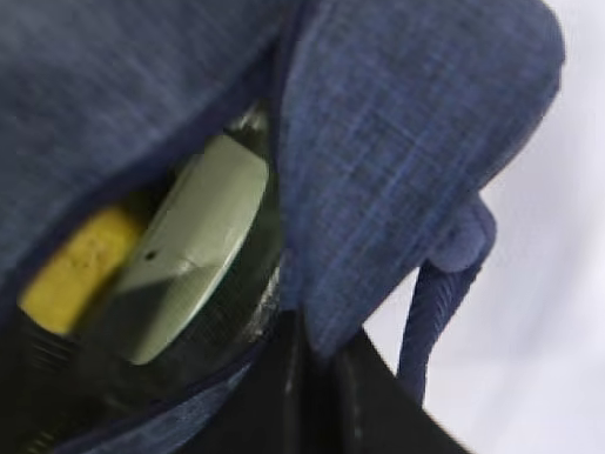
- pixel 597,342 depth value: 33.1 cm.
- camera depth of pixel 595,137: 34.3 cm.
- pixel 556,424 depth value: 32.7 cm.
